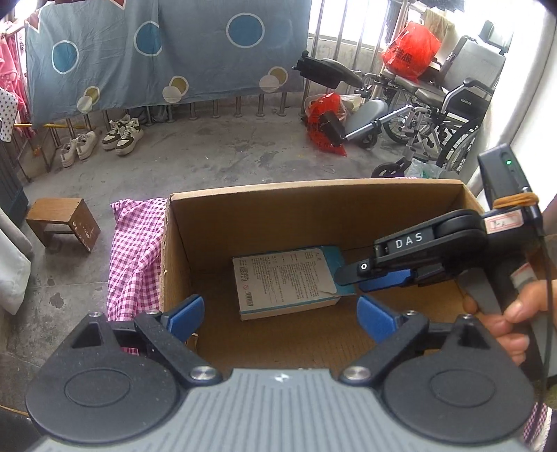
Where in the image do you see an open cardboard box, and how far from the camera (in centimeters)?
[265,216], 25.1 centimeters

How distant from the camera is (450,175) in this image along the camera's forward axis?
42.04 inches

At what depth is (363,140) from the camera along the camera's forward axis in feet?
4.711

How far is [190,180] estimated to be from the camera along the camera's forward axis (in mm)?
1111

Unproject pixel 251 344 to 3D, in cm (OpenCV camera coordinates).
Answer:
(-2.9, 10.7, 24.8)

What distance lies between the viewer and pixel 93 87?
3.433 feet

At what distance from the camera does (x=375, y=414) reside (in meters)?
0.043

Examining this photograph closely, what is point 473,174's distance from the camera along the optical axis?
2.804ft

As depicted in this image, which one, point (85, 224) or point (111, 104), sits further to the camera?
point (111, 104)

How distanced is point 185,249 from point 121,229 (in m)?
0.148

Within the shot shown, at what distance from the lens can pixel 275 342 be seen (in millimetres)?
252

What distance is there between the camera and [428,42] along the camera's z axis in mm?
828

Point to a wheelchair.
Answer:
[435,115]

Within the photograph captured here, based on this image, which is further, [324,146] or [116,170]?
[324,146]

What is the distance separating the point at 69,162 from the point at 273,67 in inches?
52.04

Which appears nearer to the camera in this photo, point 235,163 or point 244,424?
point 244,424

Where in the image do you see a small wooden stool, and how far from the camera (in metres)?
(64, 223), 0.672 metres

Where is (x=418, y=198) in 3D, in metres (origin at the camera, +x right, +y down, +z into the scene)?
(0.172, -0.050, 0.289)

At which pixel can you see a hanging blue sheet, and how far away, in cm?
(164,52), 105.8 cm

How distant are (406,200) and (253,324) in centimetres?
22.5

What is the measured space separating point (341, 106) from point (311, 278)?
4.096 ft

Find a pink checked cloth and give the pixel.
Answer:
[134, 257]
